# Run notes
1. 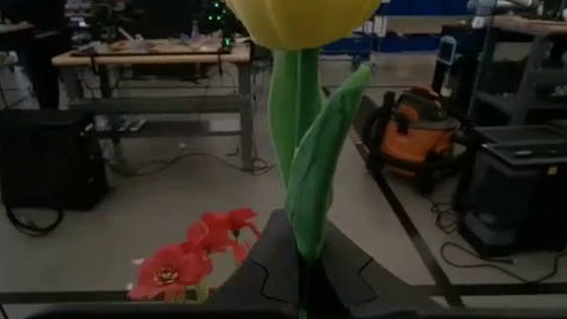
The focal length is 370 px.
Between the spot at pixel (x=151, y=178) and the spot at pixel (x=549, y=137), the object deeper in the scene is the spot at pixel (x=151, y=178).
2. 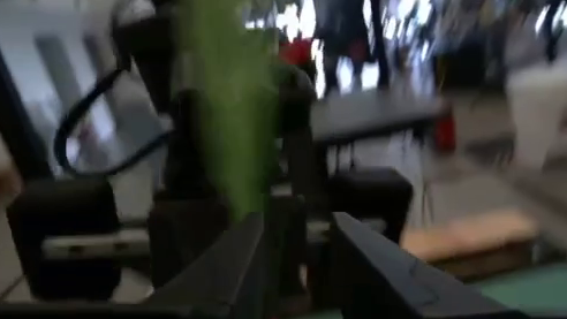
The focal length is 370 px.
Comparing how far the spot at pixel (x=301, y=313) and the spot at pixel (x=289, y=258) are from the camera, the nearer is the spot at pixel (x=289, y=258).
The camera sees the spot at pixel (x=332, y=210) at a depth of nineteen centimetres.
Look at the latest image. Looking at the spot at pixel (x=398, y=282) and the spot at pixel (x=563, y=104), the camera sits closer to the spot at pixel (x=398, y=282).
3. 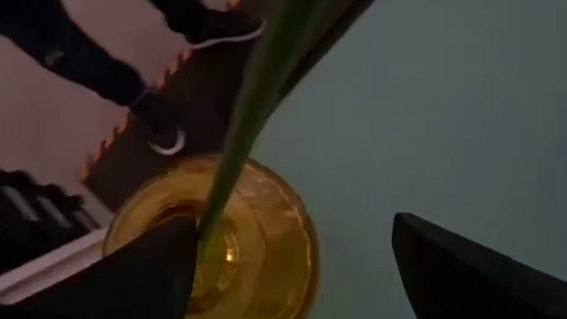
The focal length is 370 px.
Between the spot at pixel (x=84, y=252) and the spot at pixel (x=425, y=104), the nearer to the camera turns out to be the spot at pixel (x=84, y=252).
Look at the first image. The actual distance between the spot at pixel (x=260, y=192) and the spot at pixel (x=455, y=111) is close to one hundred fifty-seven centimetres.
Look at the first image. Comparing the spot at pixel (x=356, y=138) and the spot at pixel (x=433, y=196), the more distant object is the spot at pixel (x=356, y=138).
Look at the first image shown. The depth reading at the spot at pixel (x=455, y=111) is two hundred eighty-six centimetres.
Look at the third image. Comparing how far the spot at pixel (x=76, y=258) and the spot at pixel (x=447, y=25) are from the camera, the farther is the spot at pixel (x=447, y=25).
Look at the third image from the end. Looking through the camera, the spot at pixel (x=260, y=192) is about two hundred fifty-nine centimetres away.
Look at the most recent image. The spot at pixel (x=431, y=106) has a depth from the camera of twenty centimetres.
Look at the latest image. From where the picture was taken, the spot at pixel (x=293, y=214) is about eleven centimetres away.
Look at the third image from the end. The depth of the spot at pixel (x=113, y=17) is two hundred sixty-eight centimetres.
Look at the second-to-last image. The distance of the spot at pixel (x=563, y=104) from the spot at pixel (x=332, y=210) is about two hundred eighty-seven centimetres.
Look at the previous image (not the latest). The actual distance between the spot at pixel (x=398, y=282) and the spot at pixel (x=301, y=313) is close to fifty-eight centimetres.
